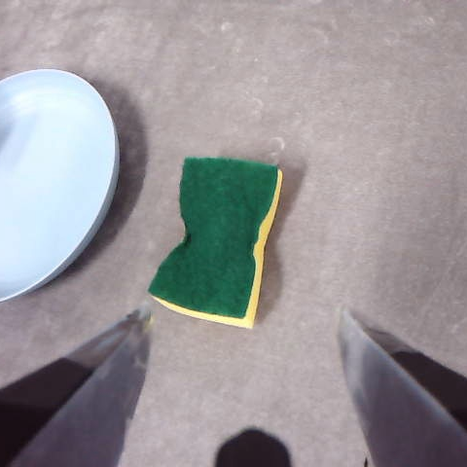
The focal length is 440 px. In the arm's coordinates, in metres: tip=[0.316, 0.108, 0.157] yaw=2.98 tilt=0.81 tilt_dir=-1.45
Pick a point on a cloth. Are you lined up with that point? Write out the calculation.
Cloth: at (217, 238)
Where the gripper would land if it went straight down: (312, 366)
Offset right in the image ≈ -0.051 m
Offset up in the image ≈ 0.074 m
Image right, in the arm's axes = (cos(yaw), sin(yaw)) = (cos(2.98), sin(2.98)) = (-0.987, 0.161)
Image up, in the arm's axes = (-sin(yaw), cos(yaw)) = (-0.161, -0.987)
Move = offset right · image right + offset up · image up = -0.051 · (-0.987, 0.161) + 0.074 · (-0.161, -0.987) = (0.038, -0.081) m
Goal = tip + move = (0.316, 0.108) + (0.038, -0.081) = (0.354, 0.027) m
Length of the move = √(0.038² + (-0.081)²) = 0.089 m
Lined up (within 0.02 m)? 0.089 ≥ 0.02, so no
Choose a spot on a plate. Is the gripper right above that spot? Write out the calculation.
Plate: at (23, 184)
Where the gripper would land if it went straight down: (312, 366)
Offset right in the image ≈ -0.235 m
Offset up in the image ≈ 0.151 m
Image right, in the arm's axes = (cos(yaw), sin(yaw)) = (cos(2.98), sin(2.98)) = (-0.987, 0.161)
Image up, in the arm's axes = (-sin(yaw), cos(yaw)) = (-0.161, -0.987)
Move = offset right · image right + offset up · image up = -0.235 · (-0.987, 0.161) + 0.151 · (-0.161, -0.987) = (0.208, -0.187) m
Goal = tip + move = (0.316, 0.108) + (0.208, -0.187) = (0.524, -0.079) m
Length of the move = √(0.208² + (-0.187)²) = 0.280 m
Lined up (within 0.02 m)? 0.280 ≥ 0.02, so no
